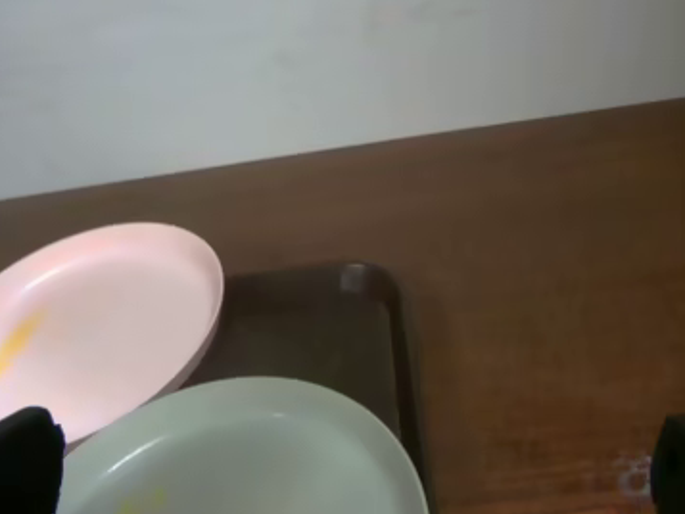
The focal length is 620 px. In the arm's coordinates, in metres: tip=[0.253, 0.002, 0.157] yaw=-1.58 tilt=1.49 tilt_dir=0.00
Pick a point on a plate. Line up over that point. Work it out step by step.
Plate: at (250, 472)
Spot straight below the gripper: below the picture
Offset right in the picture ~ -0.077 m
Offset up in the picture ~ 0.129 m
Picture right, in the arm's axes = (cos(yaw), sin(yaw)) = (cos(-1.58), sin(-1.58)) = (-0.009, -1.000)
Picture up, in the arm's axes = (-sin(yaw), cos(yaw)) = (1.000, -0.009)
Move = offset right * picture right + offset up * picture up = -0.077 * (-0.009, -1.000) + 0.129 * (1.000, -0.009) = (0.130, 0.076) m
Goal = tip + move = (0.253, 0.002) + (0.130, 0.076) = (0.383, 0.078) m
Distance to move = sqrt(0.130**2 + 0.076**2) = 0.151 m
Lined up before moving (within 0.02 m)? 0.151 >= 0.02, so no
